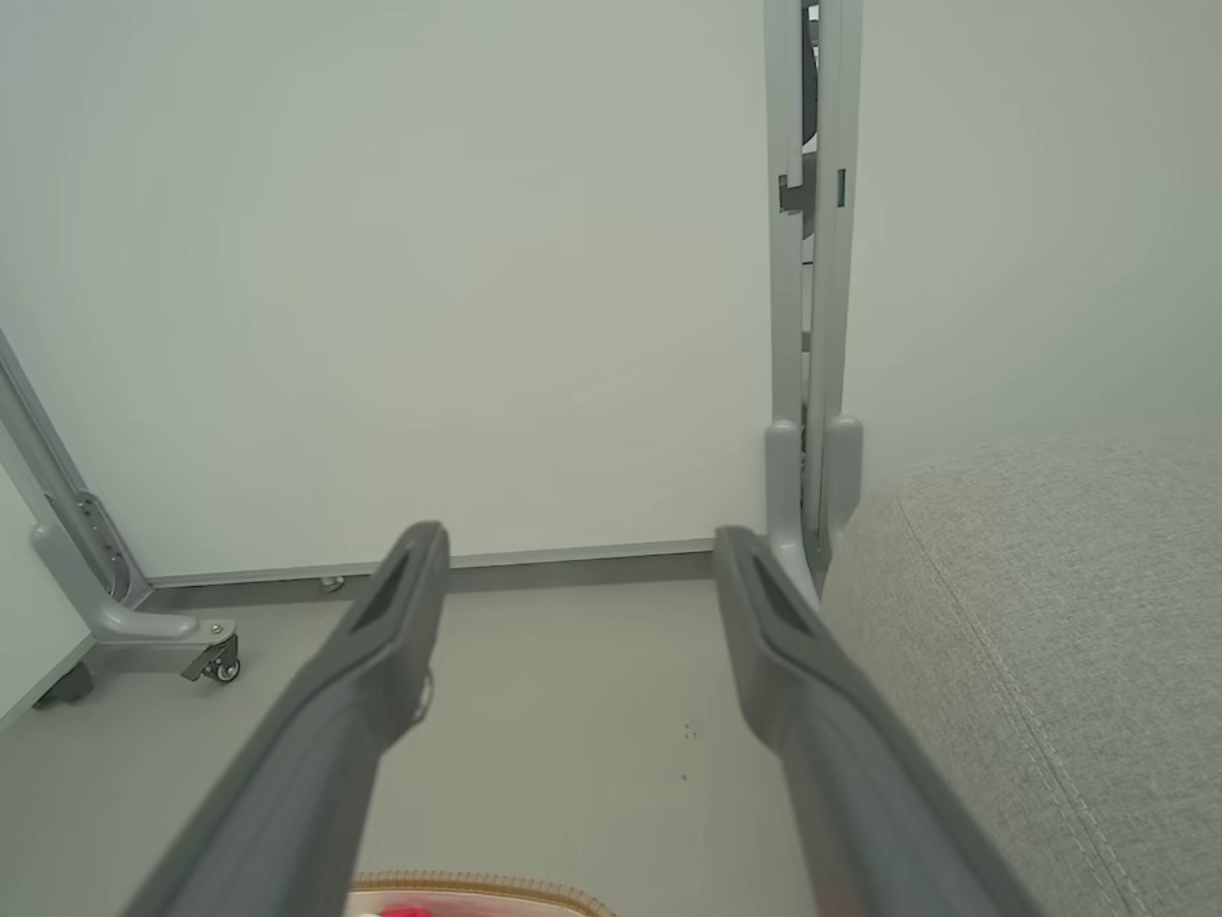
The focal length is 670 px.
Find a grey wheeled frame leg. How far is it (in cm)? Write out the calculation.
Location: (123, 628)
Edge pixels: (48, 567), (239, 673)
Size in pixels = sqrt((239 - 48)^2 + (673 - 567)^2) = 218 px
Actual size: about 27.8 cm
Distance = focal length * actual size / size in pixels = 670 * 27.8 / 218 = 85.4 cm
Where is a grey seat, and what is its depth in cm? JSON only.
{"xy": [1128, 608], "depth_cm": 30.1}
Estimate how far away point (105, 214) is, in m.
0.750
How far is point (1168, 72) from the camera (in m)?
0.564
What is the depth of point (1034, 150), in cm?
61.1
